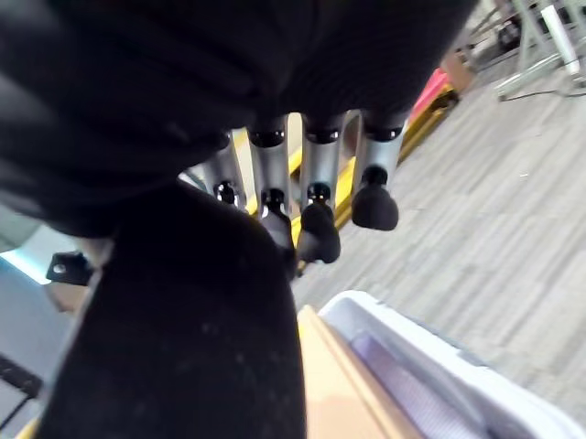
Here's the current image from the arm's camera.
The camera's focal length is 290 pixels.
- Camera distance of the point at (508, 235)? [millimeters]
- 940 mm
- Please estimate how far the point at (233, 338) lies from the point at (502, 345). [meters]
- 0.92 m
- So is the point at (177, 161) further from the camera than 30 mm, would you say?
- yes
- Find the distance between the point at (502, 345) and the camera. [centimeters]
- 73 cm
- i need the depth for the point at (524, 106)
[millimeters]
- 1362 mm
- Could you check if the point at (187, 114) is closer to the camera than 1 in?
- no
